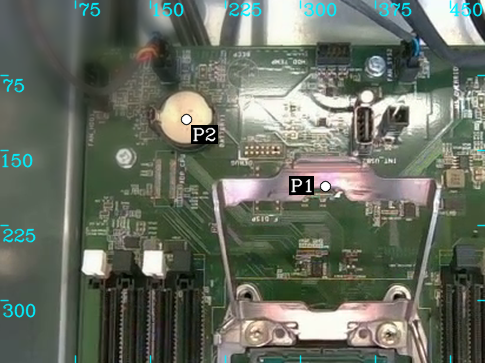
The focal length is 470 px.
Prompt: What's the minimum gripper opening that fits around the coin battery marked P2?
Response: 2.2 centimetres

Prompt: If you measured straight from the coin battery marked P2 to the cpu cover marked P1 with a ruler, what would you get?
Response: 5.7 centimetres

